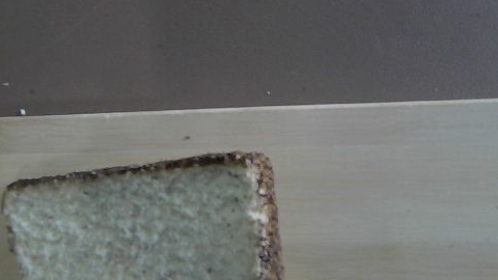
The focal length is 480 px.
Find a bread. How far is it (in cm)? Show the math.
Location: (140, 256)
Endpoints: (20, 270), (280, 238)
Size in pixels = sqrt((280 - 20)^2 + (270 - 238)^2) = 262 px
Physical size ≈ 9.7 cm
Distance from the camera = focal length * physical size / size in pixels = 480 * 9.7 / 262 = 17.8 cm
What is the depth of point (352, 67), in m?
0.209
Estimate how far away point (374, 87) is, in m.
0.208
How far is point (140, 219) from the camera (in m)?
0.168
